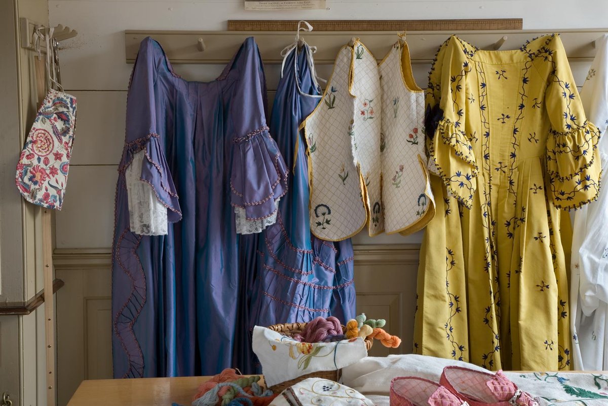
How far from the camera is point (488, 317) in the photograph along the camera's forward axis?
1.86 m

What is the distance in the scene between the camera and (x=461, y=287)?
73.5 inches

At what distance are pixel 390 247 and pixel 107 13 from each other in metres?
1.35

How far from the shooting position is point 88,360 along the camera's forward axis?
6.58 ft

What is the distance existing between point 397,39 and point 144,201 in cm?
106

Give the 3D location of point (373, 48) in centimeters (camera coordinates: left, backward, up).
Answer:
(-25, -194, 56)

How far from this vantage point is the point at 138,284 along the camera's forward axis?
71.1 inches

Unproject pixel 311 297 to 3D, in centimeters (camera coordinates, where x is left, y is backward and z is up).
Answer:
(-3, -183, -32)

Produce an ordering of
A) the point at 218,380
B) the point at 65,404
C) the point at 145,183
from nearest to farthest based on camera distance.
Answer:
the point at 218,380 → the point at 145,183 → the point at 65,404

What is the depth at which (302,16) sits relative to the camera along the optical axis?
1.96 meters

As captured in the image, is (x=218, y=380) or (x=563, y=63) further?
(x=563, y=63)

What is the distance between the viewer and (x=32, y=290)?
5.51ft

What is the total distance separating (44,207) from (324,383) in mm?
1189

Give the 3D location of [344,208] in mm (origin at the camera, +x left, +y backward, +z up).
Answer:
(-143, -1862, -20)

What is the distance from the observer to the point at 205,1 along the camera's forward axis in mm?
1934

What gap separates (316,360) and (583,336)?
52.5 inches

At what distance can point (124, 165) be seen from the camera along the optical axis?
5.83 feet

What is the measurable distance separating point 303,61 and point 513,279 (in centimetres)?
107

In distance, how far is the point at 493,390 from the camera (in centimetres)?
100

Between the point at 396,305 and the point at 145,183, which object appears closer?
the point at 145,183

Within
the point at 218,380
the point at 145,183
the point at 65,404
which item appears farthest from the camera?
the point at 65,404

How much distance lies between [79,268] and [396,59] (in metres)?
1.38
